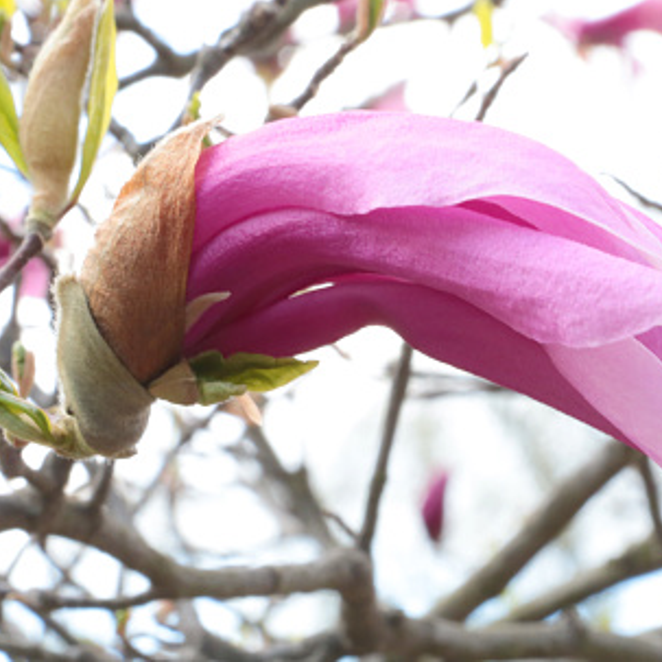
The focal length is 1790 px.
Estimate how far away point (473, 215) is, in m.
0.209
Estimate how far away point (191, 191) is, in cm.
21.8
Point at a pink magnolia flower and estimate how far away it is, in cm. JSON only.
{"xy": [501, 289], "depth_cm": 20.5}
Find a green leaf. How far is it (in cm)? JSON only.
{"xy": [99, 92], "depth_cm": 23.8}
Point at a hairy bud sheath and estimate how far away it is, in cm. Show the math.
Position in the image: (132, 296)
Edge pixels: (92, 444), (180, 129)
Apparent size = √((180 − 92)² + (444 − 129)²) = 327 px
Actual size ≈ 4.0 cm
Depth = focal length × actual size / apparent size = 1790 × 4.0 / 327 = 21.9 cm
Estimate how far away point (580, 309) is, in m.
0.197
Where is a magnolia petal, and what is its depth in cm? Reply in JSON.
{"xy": [446, 265], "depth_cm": 20.9}
